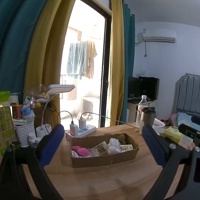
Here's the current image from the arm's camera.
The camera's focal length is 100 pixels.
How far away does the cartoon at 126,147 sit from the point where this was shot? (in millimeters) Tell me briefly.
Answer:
Roughly 368 millimetres.
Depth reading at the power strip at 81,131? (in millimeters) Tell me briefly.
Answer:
Maybe 552 millimetres.
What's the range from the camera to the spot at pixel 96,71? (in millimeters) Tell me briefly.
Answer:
Around 1879 millimetres.
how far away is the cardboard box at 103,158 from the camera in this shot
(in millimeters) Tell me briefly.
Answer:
310 millimetres, roughly.
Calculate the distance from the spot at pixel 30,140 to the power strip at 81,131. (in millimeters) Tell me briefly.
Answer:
It's about 294 millimetres.
